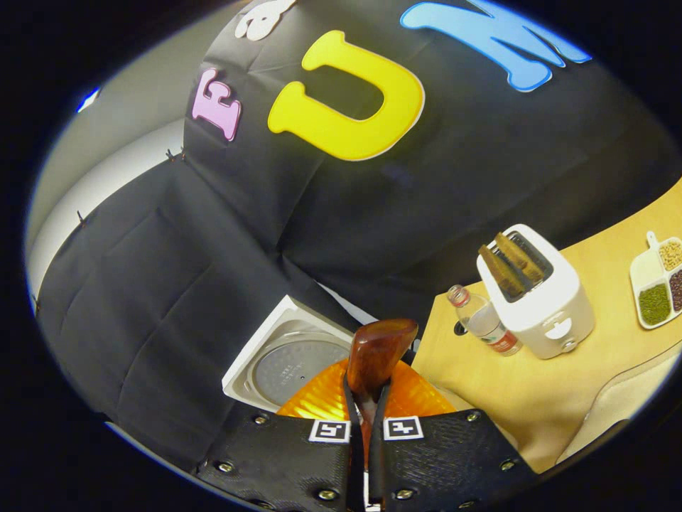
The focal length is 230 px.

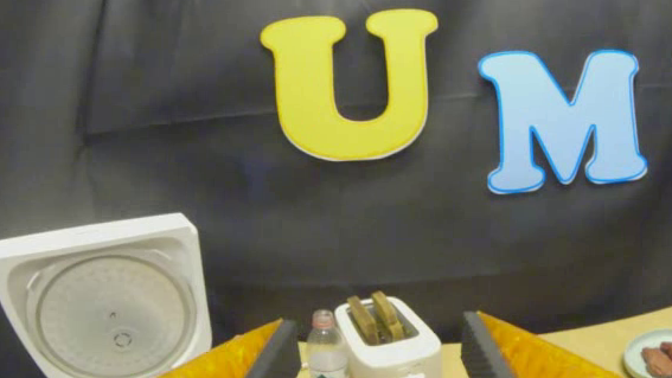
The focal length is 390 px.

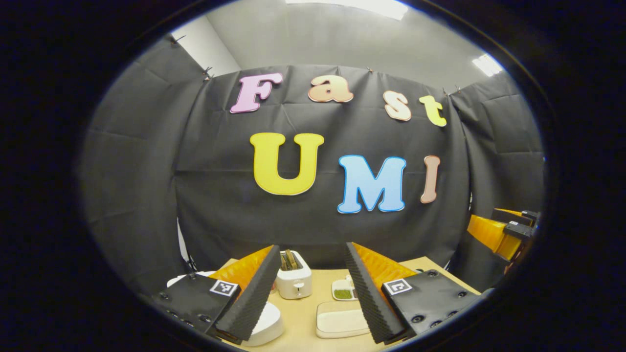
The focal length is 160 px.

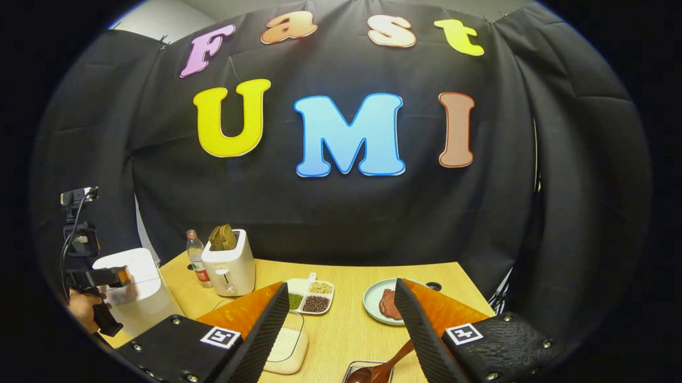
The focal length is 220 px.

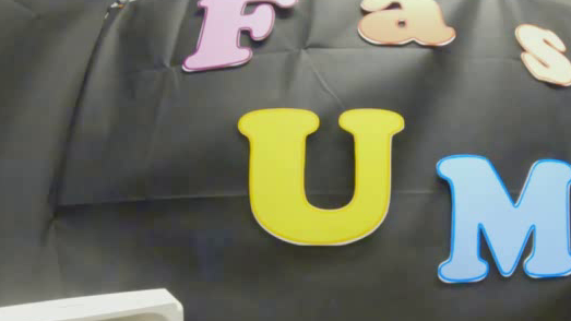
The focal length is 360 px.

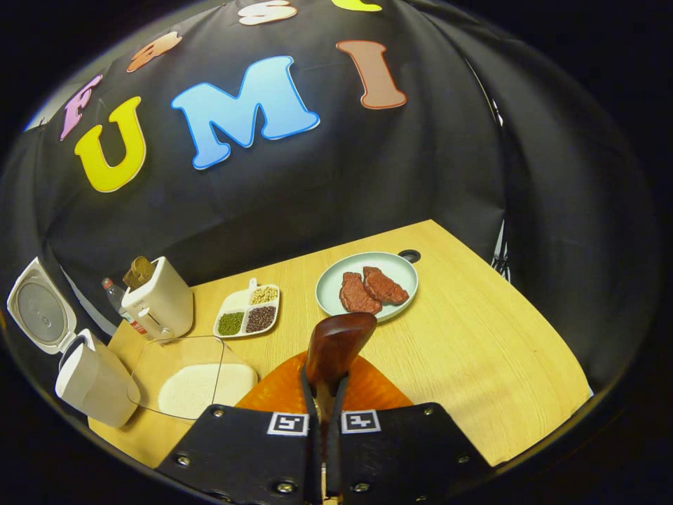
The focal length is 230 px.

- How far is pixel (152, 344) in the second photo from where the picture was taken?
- ~405 millimetres
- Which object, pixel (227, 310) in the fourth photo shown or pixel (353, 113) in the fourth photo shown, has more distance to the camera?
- Pixel (353, 113) in the fourth photo shown
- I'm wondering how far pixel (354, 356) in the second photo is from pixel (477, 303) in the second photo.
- ~370 millimetres
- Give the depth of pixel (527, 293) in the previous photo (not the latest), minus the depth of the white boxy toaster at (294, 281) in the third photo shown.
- 194 millimetres
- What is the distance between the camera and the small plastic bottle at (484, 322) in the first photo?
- ~273 millimetres
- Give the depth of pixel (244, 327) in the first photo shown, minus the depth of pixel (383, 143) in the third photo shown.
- 398 millimetres
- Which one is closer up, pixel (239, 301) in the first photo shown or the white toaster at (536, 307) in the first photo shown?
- The white toaster at (536, 307) in the first photo shown
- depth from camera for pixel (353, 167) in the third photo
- ~684 millimetres
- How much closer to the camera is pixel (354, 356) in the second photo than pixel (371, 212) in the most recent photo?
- 101 millimetres
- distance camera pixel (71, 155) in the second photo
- ~755 millimetres
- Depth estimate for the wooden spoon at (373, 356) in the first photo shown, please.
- ~87 millimetres
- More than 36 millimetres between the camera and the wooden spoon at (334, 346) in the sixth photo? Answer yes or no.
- Yes
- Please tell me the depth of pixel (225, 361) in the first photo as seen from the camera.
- ~907 millimetres
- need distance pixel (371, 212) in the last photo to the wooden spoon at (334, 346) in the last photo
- ~585 millimetres
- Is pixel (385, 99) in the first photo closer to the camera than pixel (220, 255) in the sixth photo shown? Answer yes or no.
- Yes
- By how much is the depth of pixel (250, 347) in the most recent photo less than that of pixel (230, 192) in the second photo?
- 436 millimetres
